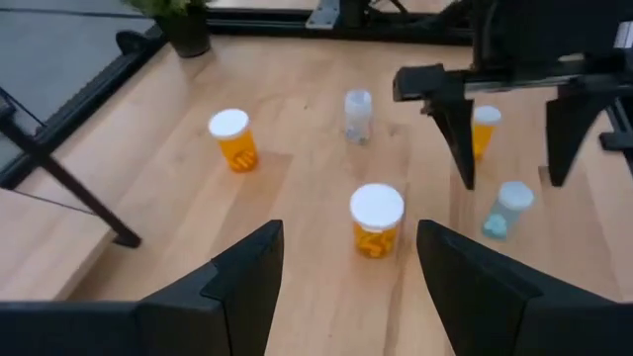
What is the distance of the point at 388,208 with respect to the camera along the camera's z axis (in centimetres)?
26.6

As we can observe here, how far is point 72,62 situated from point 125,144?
8.392 ft

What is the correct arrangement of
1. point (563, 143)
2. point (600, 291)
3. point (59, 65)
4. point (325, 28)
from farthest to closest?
1. point (59, 65)
2. point (325, 28)
3. point (600, 291)
4. point (563, 143)

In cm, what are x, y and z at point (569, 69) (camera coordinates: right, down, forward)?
(17.8, -8.0, 22.6)

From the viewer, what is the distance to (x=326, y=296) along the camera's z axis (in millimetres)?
292

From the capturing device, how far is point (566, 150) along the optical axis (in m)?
0.242

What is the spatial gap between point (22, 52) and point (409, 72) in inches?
134.17

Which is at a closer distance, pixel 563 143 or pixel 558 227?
pixel 563 143

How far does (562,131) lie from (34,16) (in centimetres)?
415.6

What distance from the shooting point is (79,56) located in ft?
7.782

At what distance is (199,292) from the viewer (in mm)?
61

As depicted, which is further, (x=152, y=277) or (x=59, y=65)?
(x=59, y=65)

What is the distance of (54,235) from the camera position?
1.003 feet

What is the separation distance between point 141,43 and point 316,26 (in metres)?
0.324

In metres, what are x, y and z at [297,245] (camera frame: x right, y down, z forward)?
(-0.022, 0.065, 0.327)

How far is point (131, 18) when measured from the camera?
8.979ft

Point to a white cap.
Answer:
[376,220]

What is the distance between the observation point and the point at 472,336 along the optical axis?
0.074 metres
